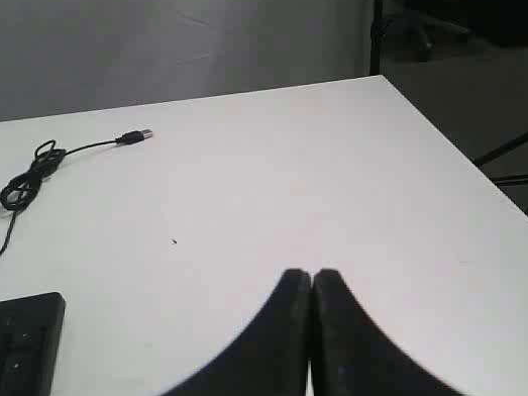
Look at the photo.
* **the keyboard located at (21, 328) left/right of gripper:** Left.
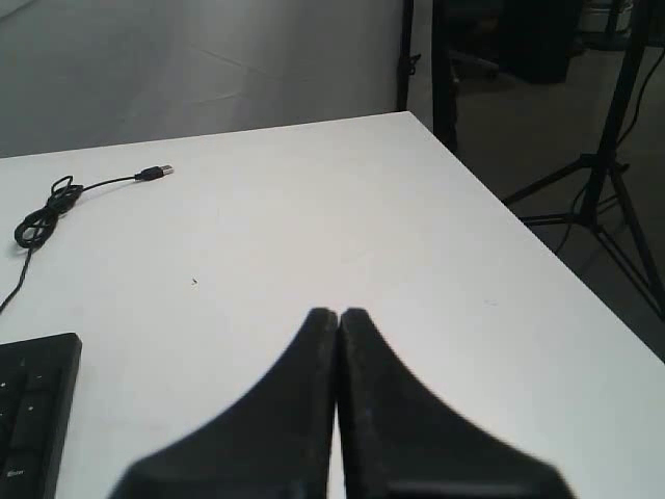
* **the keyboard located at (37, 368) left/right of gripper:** Left.
